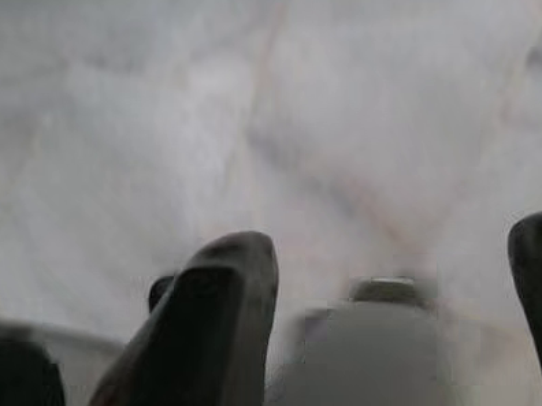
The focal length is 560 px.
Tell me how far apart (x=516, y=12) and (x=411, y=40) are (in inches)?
4.60

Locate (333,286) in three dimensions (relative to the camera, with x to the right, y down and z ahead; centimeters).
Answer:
(7.1, 9.5, 62.8)

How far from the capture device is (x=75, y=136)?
714mm

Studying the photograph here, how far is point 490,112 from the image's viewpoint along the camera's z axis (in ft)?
1.989

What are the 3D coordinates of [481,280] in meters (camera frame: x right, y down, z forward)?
(0.230, 0.085, 0.594)

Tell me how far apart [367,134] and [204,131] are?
19.3 centimetres

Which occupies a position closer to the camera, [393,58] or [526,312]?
[526,312]

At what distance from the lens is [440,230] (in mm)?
608

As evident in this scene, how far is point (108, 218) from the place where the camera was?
69.2 cm

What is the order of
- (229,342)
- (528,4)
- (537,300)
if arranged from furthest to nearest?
(528,4) → (537,300) → (229,342)

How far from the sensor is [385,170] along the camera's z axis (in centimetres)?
62.6

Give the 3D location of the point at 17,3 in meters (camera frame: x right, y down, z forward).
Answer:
(-0.361, -0.285, 0.830)

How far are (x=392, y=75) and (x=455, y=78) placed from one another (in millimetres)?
70

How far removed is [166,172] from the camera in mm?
681

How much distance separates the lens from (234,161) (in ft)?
2.177

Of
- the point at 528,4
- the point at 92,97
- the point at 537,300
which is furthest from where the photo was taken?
the point at 92,97

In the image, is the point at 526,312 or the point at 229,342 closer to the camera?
the point at 229,342

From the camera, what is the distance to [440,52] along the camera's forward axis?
24.41 inches

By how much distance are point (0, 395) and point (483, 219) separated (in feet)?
1.593

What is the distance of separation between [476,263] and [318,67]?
11.22 inches

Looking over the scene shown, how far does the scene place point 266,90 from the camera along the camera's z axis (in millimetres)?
660

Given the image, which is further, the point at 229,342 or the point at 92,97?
the point at 92,97

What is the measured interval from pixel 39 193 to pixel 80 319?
16.6cm
